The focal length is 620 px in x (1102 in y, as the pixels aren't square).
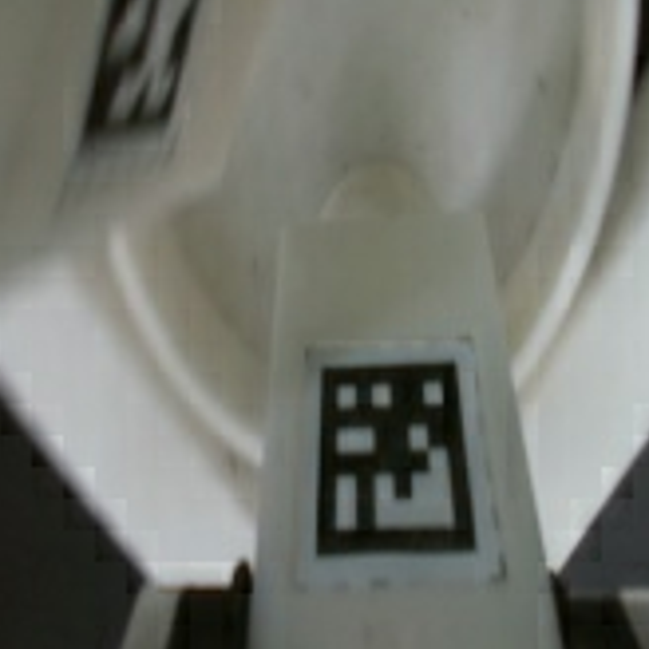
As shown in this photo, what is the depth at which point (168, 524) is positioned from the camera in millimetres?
137

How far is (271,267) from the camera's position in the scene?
145mm

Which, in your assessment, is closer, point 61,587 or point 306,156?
point 306,156

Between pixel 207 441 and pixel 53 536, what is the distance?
0.214 ft

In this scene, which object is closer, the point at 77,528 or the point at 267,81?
the point at 267,81

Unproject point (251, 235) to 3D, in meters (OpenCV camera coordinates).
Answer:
(-0.017, -0.011, 0.143)

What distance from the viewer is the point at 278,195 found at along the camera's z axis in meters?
0.141

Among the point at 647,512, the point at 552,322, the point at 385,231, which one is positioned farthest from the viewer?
the point at 647,512

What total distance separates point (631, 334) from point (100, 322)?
105 mm

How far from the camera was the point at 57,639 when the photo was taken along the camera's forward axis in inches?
7.07

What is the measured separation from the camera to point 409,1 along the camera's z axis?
13.1 centimetres

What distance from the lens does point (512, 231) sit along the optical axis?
0.135m

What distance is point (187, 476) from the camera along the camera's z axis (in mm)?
135

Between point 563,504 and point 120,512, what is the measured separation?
9.3 centimetres

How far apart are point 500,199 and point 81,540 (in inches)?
4.73

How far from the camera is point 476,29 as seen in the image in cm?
13.0

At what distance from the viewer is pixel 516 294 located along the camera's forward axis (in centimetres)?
13.0

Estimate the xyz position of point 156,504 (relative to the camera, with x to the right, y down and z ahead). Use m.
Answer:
(-0.036, 0.022, 0.136)

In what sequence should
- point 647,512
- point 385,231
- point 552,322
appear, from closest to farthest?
point 385,231, point 552,322, point 647,512

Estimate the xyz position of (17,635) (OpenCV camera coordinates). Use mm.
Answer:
(-85, 49, 181)

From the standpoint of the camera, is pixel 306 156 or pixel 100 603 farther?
pixel 100 603

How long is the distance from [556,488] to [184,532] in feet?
0.258
